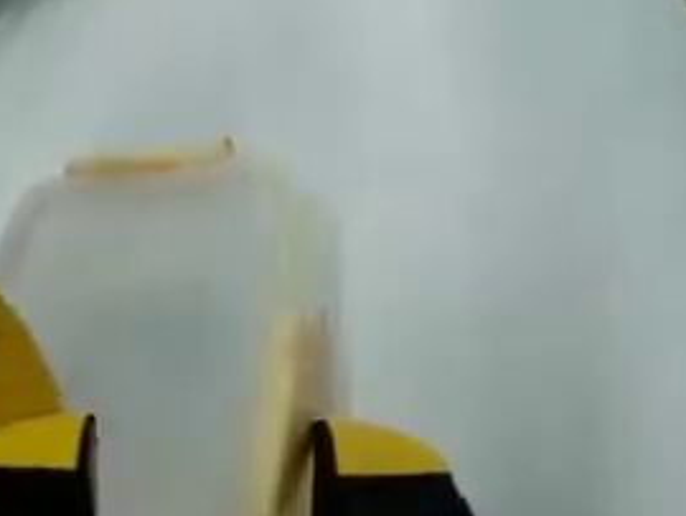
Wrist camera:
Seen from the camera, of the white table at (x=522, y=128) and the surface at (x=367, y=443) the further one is the white table at (x=522, y=128).
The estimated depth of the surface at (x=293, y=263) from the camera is 221 mm.
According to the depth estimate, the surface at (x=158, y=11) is 341 mm from the camera.
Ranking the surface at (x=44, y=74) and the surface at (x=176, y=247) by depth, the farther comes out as the surface at (x=44, y=74).
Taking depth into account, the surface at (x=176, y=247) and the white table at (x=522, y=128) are 168 mm apart.
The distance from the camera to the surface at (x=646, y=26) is 247 mm.
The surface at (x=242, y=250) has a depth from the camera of 229 mm.
